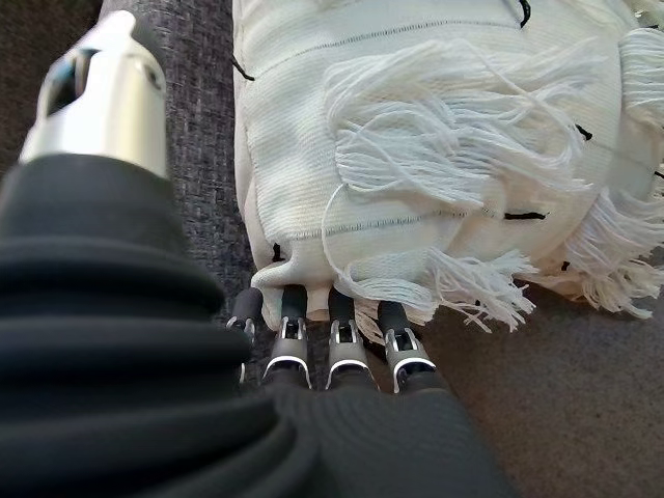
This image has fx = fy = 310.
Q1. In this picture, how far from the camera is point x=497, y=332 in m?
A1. 0.398 meters

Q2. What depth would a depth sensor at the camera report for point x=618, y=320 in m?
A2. 0.304 meters

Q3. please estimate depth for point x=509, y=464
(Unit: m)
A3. 0.395 meters

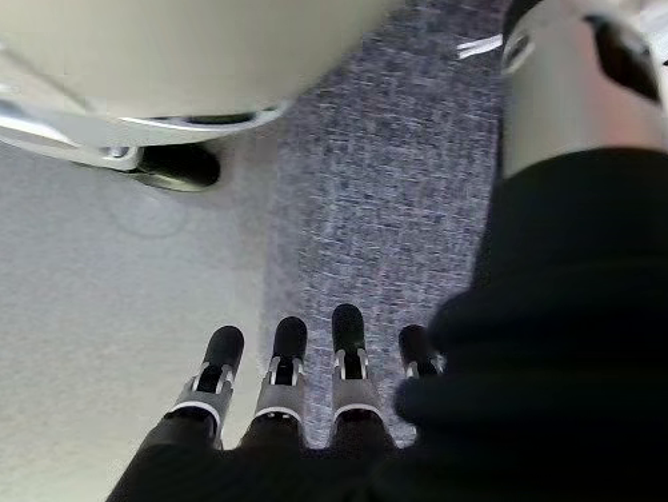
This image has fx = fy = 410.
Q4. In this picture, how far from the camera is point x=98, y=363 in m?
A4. 0.539 meters

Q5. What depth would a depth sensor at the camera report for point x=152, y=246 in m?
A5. 0.531 meters

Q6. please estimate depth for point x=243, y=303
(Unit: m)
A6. 0.587 meters

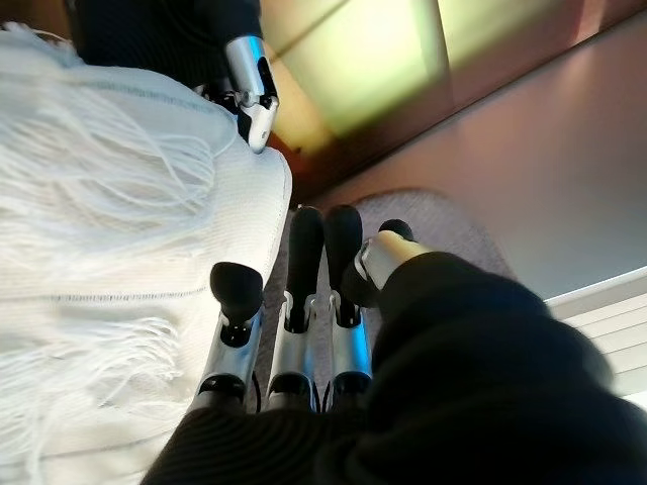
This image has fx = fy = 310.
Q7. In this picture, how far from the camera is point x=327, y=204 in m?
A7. 1.357 meters

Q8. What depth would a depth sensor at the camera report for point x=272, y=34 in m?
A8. 0.806 meters

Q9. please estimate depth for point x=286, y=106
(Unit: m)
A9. 0.998 meters

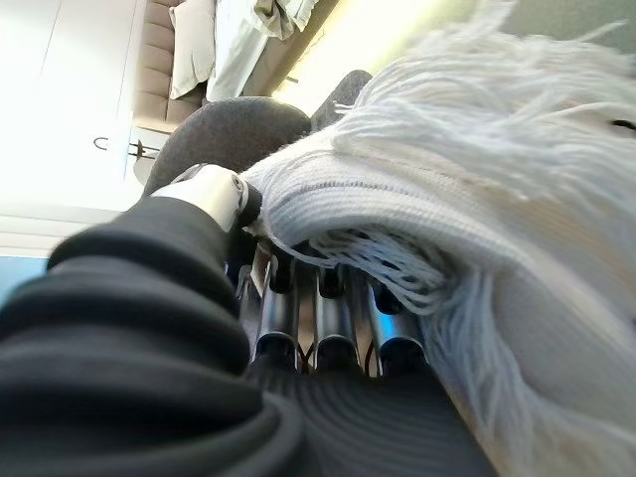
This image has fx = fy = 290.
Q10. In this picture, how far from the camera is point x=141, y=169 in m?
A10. 1.633 meters

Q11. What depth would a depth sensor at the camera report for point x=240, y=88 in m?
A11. 2.104 meters

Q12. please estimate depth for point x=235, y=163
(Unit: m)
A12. 0.940 meters

